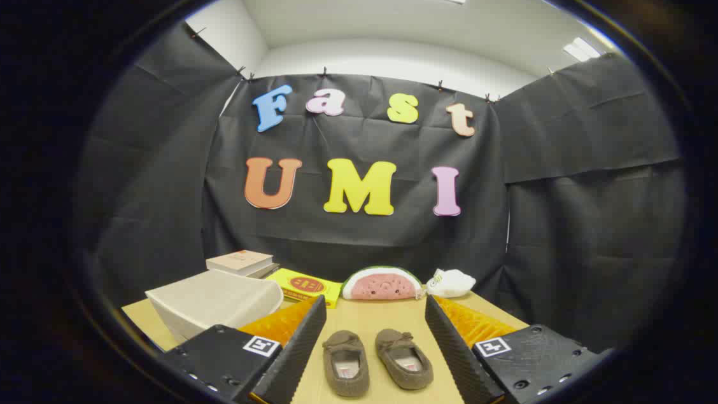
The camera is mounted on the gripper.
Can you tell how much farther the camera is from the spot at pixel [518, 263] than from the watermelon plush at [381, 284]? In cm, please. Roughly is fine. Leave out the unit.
15

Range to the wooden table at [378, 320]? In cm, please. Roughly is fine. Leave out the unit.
53

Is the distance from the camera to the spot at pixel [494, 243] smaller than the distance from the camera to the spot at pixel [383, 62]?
Yes.

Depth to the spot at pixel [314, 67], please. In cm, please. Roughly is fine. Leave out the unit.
112

